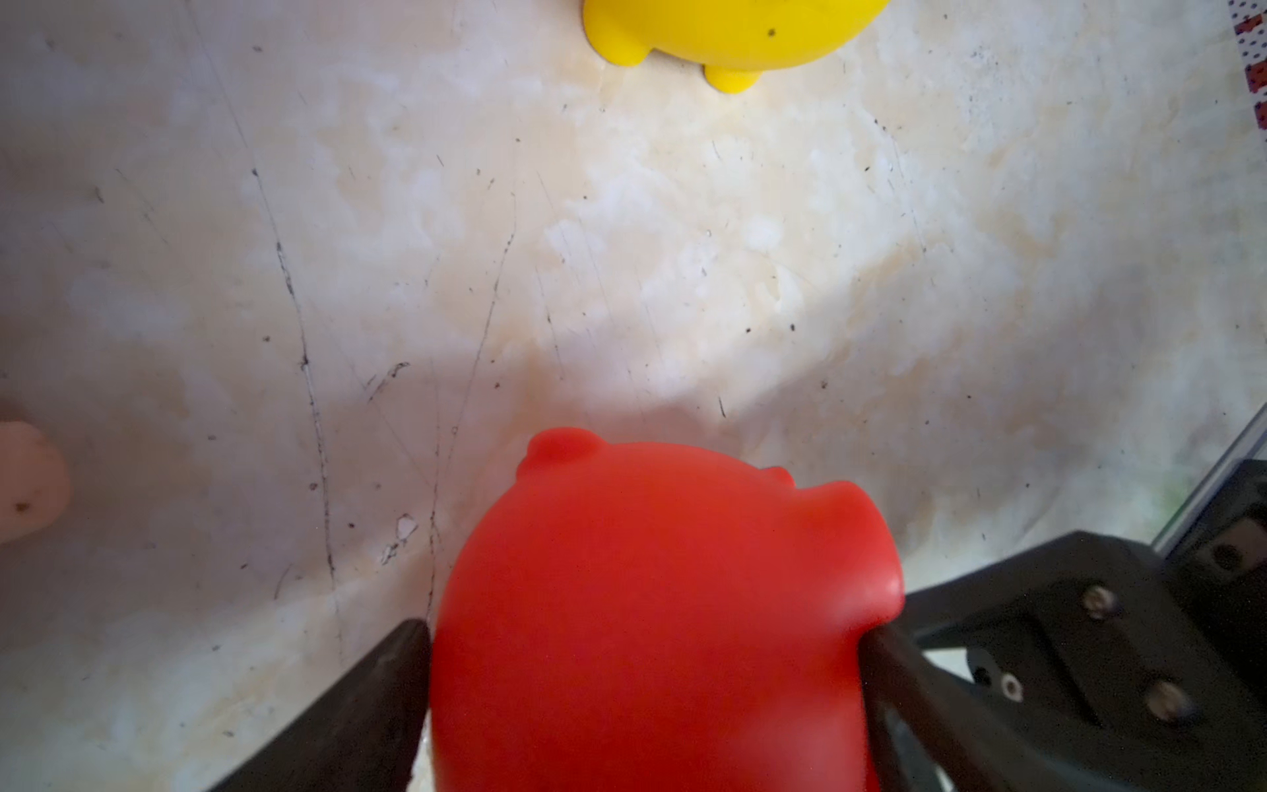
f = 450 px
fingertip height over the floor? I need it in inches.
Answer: about 2.8 inches
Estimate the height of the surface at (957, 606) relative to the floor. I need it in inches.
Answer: about 3.1 inches
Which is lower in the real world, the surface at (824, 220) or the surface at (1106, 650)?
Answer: the surface at (824, 220)
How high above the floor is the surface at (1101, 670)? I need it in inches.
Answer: about 3.6 inches
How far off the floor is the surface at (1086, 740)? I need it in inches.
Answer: about 4.0 inches
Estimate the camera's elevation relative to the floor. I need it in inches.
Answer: about 6.3 inches
